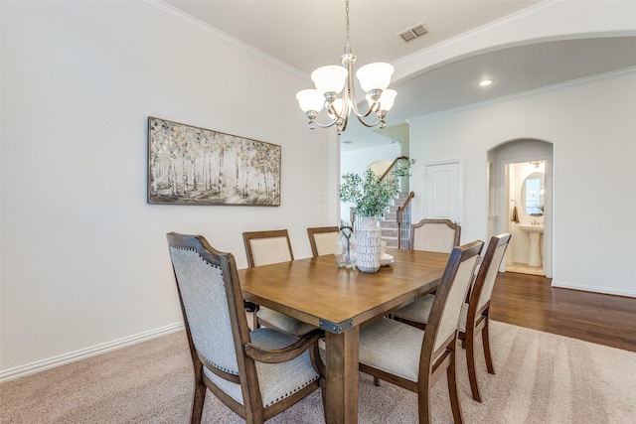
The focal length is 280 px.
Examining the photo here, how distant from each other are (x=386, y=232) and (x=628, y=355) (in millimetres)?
4352

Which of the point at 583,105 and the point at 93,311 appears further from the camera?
the point at 583,105

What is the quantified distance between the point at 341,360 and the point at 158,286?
2.07 m

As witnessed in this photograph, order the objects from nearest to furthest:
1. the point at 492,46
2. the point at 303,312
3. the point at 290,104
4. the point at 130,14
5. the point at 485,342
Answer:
the point at 303,312 < the point at 485,342 < the point at 130,14 < the point at 492,46 < the point at 290,104

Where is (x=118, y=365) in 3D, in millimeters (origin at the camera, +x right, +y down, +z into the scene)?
(-1382, 1069, 1962)

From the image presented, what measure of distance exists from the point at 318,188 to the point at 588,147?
3781mm

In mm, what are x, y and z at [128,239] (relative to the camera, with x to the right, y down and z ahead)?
(-1521, 224, 2271)

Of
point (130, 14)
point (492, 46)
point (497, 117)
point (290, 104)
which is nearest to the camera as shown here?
point (130, 14)

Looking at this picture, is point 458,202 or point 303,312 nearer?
point 303,312

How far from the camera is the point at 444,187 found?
5.18 m

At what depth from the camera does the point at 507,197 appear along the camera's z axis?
5.29 m

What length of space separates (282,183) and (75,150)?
1929 mm

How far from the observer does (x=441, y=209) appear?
5262 mm

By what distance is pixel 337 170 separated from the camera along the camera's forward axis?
4.02 meters

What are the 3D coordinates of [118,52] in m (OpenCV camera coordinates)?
(-1.57, -1.26, 2.23)

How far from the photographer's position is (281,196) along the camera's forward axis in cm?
341

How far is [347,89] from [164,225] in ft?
6.28

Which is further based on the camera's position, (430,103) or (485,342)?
(430,103)

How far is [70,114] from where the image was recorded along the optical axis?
2004mm

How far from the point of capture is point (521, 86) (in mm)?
4176

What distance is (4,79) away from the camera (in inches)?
70.2

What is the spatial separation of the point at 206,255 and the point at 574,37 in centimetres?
344

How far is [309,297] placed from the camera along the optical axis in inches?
48.2
